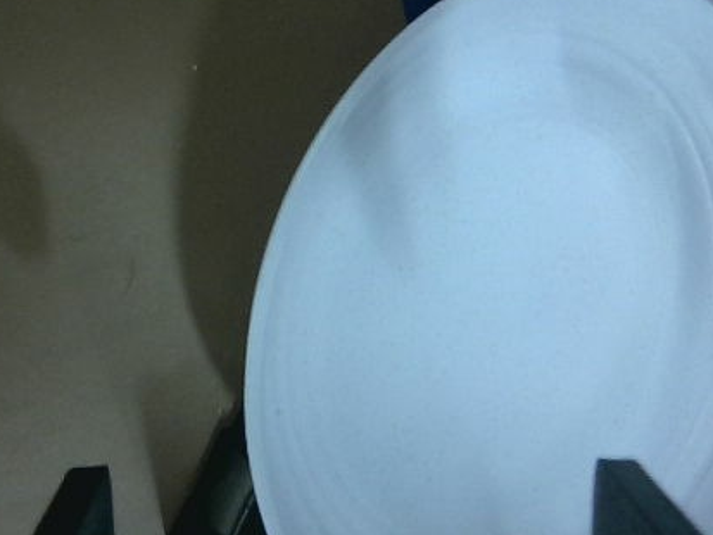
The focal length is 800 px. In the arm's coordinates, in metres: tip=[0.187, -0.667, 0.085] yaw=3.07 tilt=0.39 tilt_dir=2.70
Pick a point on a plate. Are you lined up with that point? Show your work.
Plate: pixel (539, 268)
Spot straight below the gripper: (277, 394)
Error right in the image ≈ 0.096 m
Error up in the image ≈ 0.012 m
Image right, in the arm's axes = (cos(yaw), sin(yaw)) = (cos(3.07), sin(3.07)) = (-0.997, 0.072)
Image up, in the arm's axes = (-sin(yaw), cos(yaw)) = (-0.072, -0.997)
Move = error right × image right + error up × image up = 0.096 × (-0.997, 0.072) + 0.012 × (-0.072, -0.997) = (-0.097, -0.005) m
New position = tip + move = (0.187, -0.667) + (-0.097, -0.005) = (0.090, -0.672) m
Distance to move = √((-0.097)² + (-0.005)²) = 0.097 m
Lined up (within 0.02 m)? 0.097 ≥ 0.02, so no
